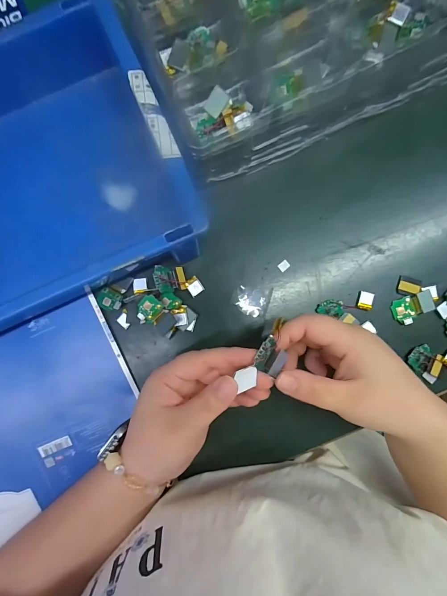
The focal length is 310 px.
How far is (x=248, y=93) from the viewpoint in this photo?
28.2 cm

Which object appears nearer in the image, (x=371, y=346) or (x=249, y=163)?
(x=371, y=346)

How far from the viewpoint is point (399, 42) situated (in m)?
0.278

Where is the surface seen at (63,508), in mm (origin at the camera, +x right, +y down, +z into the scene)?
(-140, 185, 243)

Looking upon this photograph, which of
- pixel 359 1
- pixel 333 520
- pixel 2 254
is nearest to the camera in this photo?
pixel 333 520

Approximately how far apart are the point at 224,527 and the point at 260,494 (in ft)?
0.138

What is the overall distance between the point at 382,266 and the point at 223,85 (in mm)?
215

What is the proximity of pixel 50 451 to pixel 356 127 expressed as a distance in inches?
17.09

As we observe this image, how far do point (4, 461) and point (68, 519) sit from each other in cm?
10.5

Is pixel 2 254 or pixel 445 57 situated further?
pixel 2 254

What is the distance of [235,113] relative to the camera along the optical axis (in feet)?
0.887

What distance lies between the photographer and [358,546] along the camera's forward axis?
6.95 inches

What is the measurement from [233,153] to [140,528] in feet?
1.016

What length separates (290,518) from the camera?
0.197 m

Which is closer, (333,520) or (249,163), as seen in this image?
(333,520)

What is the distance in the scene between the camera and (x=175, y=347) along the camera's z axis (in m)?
0.298

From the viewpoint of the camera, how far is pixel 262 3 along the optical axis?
0.912 ft

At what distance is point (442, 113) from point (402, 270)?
0.152 m

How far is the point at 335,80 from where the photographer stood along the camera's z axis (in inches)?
10.58

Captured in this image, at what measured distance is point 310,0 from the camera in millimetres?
281

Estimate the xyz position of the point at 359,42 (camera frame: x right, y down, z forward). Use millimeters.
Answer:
(107, -199, 276)

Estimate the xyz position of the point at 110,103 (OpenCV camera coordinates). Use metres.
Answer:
(-0.106, -0.176, 0.309)

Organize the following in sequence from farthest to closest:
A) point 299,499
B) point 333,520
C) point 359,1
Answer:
point 359,1, point 299,499, point 333,520
